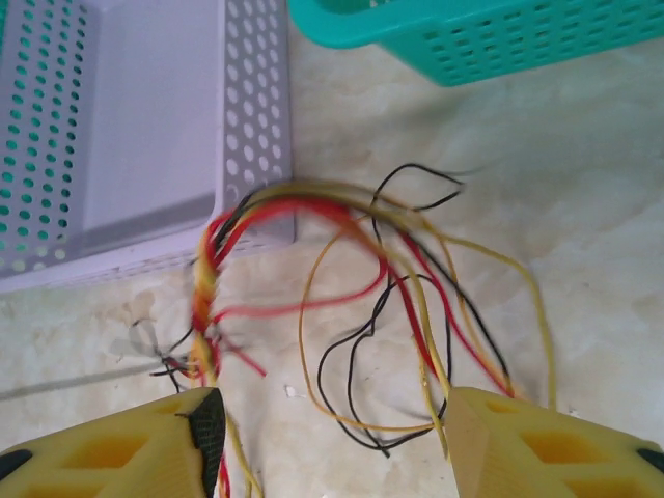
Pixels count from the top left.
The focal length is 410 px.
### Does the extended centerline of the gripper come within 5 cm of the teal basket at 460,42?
No

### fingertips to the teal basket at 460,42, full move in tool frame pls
Right by 5.7 cm, up by 7.9 cm and forward by 13.3 cm

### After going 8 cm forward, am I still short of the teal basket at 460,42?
Yes

